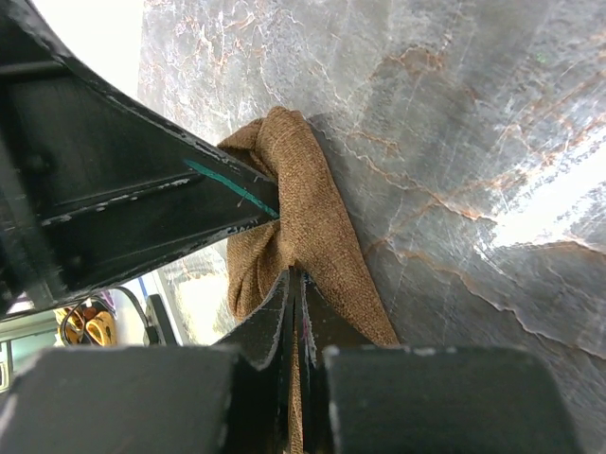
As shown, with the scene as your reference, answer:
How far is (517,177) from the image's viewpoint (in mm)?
88

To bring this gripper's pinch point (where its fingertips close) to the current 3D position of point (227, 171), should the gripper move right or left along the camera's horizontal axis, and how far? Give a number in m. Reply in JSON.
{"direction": "left", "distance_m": 0.023}

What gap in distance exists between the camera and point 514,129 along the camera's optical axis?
0.285ft

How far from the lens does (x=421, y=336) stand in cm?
11.7

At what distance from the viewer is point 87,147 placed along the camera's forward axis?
0.104 m

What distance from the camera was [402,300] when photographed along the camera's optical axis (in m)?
0.122

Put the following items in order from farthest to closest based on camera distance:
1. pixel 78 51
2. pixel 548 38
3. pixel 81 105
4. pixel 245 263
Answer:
pixel 78 51, pixel 245 263, pixel 81 105, pixel 548 38

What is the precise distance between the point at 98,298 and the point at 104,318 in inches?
1.52

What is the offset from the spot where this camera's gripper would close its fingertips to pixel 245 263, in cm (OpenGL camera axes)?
(-2.2, 0.5, -1.3)

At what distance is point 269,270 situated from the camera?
15.9 centimetres

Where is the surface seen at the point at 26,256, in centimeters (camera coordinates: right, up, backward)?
(-7.2, -0.8, -9.6)

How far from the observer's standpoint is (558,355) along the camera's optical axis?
0.086m

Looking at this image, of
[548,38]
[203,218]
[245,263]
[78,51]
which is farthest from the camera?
[78,51]

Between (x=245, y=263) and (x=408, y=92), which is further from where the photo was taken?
(x=245, y=263)

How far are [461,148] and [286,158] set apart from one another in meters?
0.061

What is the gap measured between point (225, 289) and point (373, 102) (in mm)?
161

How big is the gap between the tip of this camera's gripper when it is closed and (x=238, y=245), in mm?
33

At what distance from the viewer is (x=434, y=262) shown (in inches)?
4.32

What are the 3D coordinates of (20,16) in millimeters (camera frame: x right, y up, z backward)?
(-67, 51, -88)

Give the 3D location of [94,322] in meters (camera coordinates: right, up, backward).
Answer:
(-0.361, -0.164, -0.640)

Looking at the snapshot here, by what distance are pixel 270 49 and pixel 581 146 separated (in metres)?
0.129

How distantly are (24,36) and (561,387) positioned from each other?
0.502ft

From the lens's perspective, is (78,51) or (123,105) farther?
(78,51)

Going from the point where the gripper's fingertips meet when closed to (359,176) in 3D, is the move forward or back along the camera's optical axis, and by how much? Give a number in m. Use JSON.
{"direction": "back", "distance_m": 0.019}

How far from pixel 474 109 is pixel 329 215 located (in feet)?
0.186

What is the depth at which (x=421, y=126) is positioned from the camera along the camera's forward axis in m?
0.107

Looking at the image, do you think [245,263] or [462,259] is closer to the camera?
[462,259]
